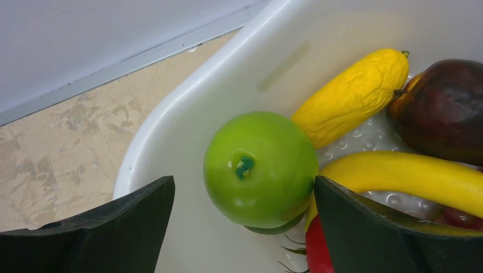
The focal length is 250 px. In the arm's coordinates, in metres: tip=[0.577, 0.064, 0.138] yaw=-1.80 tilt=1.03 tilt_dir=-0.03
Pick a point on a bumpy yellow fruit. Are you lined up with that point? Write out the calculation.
Bumpy yellow fruit: at (355, 94)
Where the gripper would land if lowered vertically: (243, 183)
Gap right in the image ≈ 0.073 m
Gap up in the image ≈ 0.073 m
Image right, in the arm's axes = (cos(yaw), sin(yaw)) = (cos(-1.80), sin(-1.80)) = (-0.227, -0.974)
Image up, in the arm's axes = (-sin(yaw), cos(yaw)) = (0.974, -0.227)
Move = gap right × image right + gap up × image up = 0.073 × (-0.227, -0.974) + 0.073 × (0.974, -0.227) = (0.055, -0.088) m
Target = tip + move = (0.577, 0.064) + (0.055, -0.088) = (0.632, -0.024) m
Distance to move = √(0.055² + (-0.088)²) = 0.104 m
Lined up (within 0.02 m)? 0.104 ≥ 0.02, so no
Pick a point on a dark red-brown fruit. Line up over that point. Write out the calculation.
Dark red-brown fruit: at (441, 111)
Where the gripper would land if lowered vertically: (243, 183)
Gap right in the image ≈ 0.124 m
Gap up in the image ≈ 0.048 m
Image right, in the arm's axes = (cos(yaw), sin(yaw)) = (cos(-1.80), sin(-1.80)) = (-0.227, -0.974)
Image up, in the arm's axes = (-sin(yaw), cos(yaw)) = (0.974, -0.227)
Move = gap right × image right + gap up × image up = 0.124 × (-0.227, -0.974) + 0.048 × (0.974, -0.227) = (0.019, -0.132) m
Target = tip + move = (0.577, 0.064) + (0.019, -0.132) = (0.596, -0.068) m
Distance to move = √(0.019² + (-0.132)²) = 0.133 m
Lined up before the move (within 0.02 m)? 0.133 ≥ 0.02, so no
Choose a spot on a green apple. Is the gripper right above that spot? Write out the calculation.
Green apple: at (261, 168)
Where the gripper would land if lowered vertically: (243, 183)
Gap right in the image ≈ 0.016 m
Gap up in the image ≈ 0.008 m
Image right, in the arm's axes = (cos(yaw), sin(yaw)) = (cos(-1.80), sin(-1.80)) = (-0.227, -0.974)
Image up, in the arm's axes = (-sin(yaw), cos(yaw)) = (0.974, -0.227)
Move = gap right × image right + gap up × image up = 0.016 × (-0.227, -0.974) + 0.008 × (0.974, -0.227) = (0.004, -0.017) m
Target = tip + move = (0.577, 0.064) + (0.004, -0.017) = (0.581, 0.047) m
Distance to move = √(0.004² + (-0.017)²) = 0.017 m
Lined up (within 0.02 m)? 0.017 < 0.02, so yes
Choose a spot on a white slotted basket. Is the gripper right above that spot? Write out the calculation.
White slotted basket: at (188, 114)
Where the gripper would land if lowered vertically: (243, 183)
Gap right in the image ≈ -0.026 m
Gap up in the image ≈ 0.039 m
Image right, in the arm's axes = (cos(yaw), sin(yaw)) = (cos(-1.80), sin(-1.80)) = (-0.227, -0.974)
Image up, in the arm's axes = (-sin(yaw), cos(yaw)) = (0.974, -0.227)
Move = gap right × image right + gap up × image up = -0.026 × (-0.227, -0.974) + 0.039 × (0.974, -0.227) = (0.044, 0.016) m
Target = tip + move = (0.577, 0.064) + (0.044, 0.016) = (0.621, 0.080) m
Distance to move = √(0.044² + 0.016²) = 0.047 m
Lined up (within 0.02 m)? 0.047 ≥ 0.02, so no
